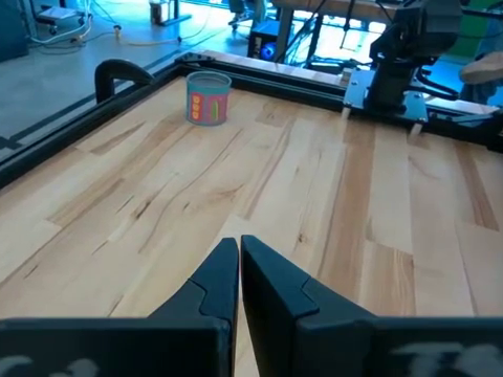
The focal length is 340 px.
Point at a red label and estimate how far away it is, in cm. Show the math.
Pixel: (208, 96)
Endpoints: (189, 107), (226, 107)
Apparent size = 226 - 189 = 37 px
Physical size ≈ 5.4 cm
Depth = focal length * physical size / apparent size = 340 * 5.4 / 37 = 49.6 cm
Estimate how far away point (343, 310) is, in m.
0.061
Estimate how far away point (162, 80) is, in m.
0.599
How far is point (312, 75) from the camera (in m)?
0.661
